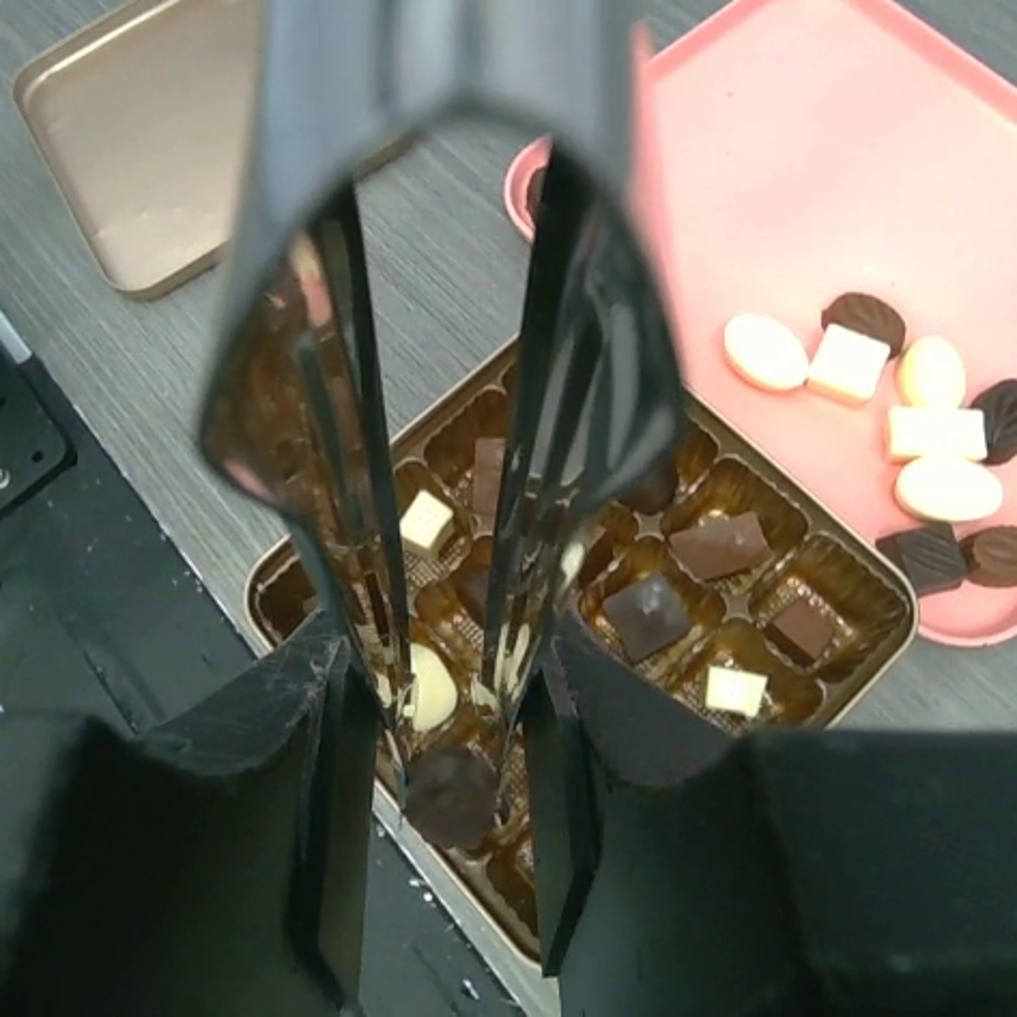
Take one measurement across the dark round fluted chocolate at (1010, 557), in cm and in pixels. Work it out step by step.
Physical span ≈ 2.3 cm
Opposite edges: (1010, 527), (1010, 585)
Span in pixels = 585 - 527 = 58 px
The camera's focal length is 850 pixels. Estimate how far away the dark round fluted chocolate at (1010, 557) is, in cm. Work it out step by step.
Depth = focal length × physical span / span in pixels = 850 × 2.3 / 58 = 33.7 cm
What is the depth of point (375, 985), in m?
0.32
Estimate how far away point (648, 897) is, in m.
0.06
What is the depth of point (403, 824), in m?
0.34
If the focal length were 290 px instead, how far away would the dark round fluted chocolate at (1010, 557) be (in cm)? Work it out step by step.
Depth = focal length × physical span / span in pixels = 290 × 2.3 / 58 = 11.5 cm
